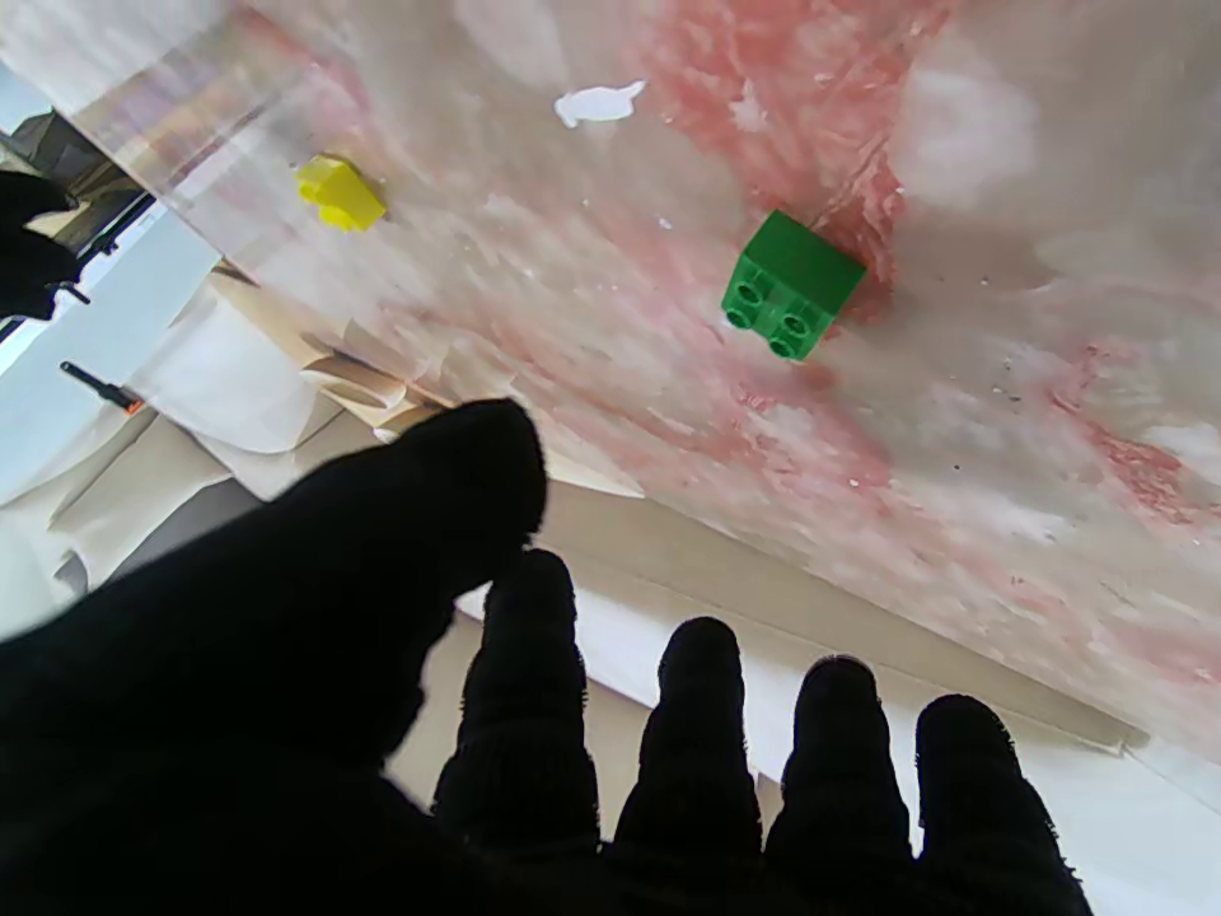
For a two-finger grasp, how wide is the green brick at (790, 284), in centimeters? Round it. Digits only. 3
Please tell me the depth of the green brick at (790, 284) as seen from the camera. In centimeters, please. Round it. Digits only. 19
